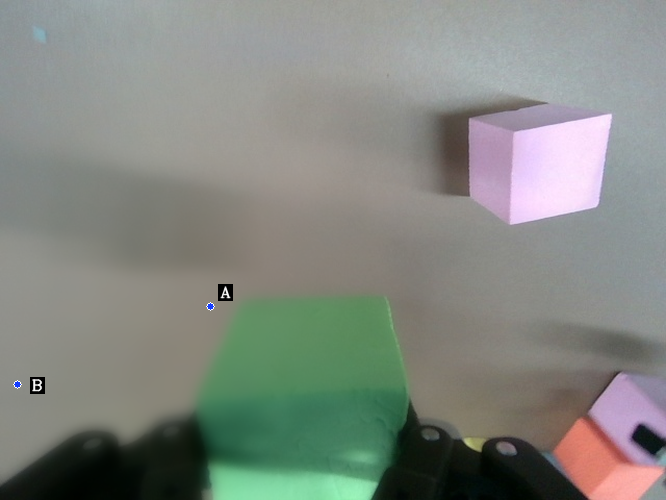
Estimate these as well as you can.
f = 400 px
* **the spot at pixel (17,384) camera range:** 33.7 cm.
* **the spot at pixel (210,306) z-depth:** 32.7 cm.
